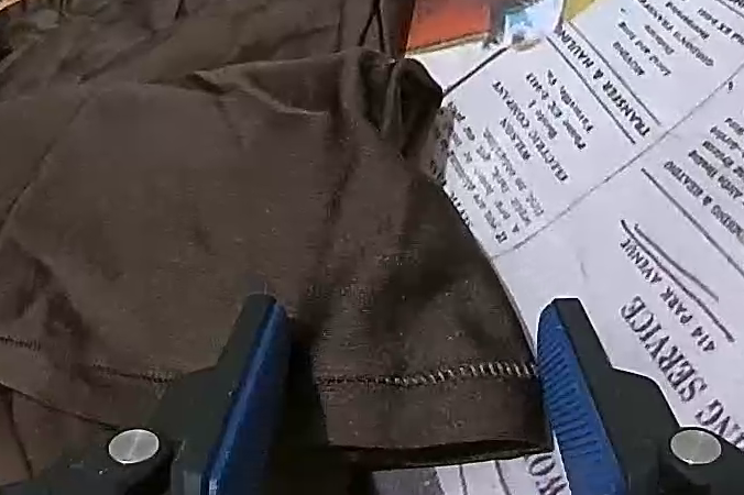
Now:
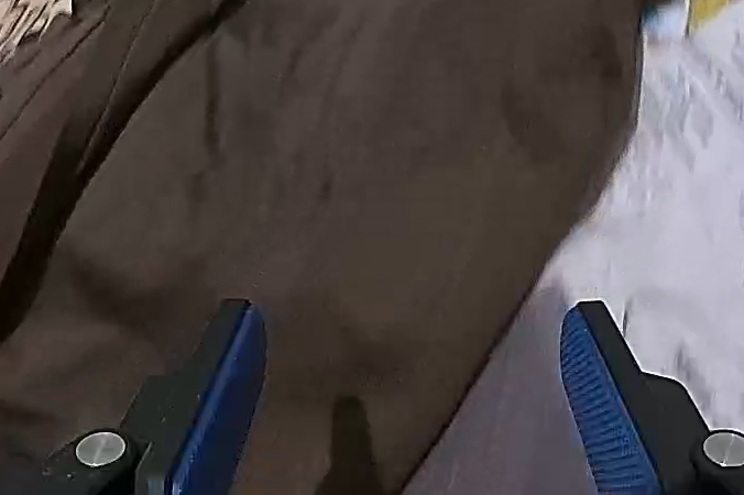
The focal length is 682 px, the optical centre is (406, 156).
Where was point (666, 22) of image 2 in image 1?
[536, 12]
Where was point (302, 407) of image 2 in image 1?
hidden
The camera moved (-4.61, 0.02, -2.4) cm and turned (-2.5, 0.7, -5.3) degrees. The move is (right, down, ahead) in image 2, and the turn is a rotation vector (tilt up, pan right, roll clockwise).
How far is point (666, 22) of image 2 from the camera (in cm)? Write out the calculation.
In image 1: (536, 12)
Lens distortion: too large to triangulate
Depth by eye ≈ 20.3 cm
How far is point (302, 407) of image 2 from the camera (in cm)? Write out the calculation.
In image 1: hidden, so can't triangulate
Depth by eye ≈ 15.4 cm
